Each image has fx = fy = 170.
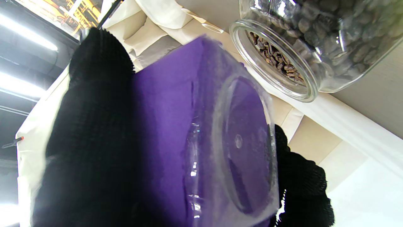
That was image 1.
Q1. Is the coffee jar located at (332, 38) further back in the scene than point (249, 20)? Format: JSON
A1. {"estimate": false}

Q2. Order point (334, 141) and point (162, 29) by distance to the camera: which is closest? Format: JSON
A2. {"estimate": "point (334, 141)"}

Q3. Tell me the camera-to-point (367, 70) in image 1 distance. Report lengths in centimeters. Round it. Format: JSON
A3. {"estimate_cm": 11}

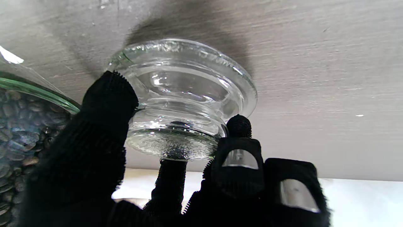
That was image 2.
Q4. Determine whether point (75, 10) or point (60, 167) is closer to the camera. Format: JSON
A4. {"estimate": "point (60, 167)"}

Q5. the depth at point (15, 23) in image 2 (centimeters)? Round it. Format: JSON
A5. {"estimate_cm": 9}

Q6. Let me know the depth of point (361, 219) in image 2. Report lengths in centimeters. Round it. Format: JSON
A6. {"estimate_cm": 30}

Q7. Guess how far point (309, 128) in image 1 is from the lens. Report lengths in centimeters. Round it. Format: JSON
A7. {"estimate_cm": 39}

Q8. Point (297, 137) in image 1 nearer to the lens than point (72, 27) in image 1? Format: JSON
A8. {"estimate": true}

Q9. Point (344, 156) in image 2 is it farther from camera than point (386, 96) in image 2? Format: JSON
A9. {"estimate": true}

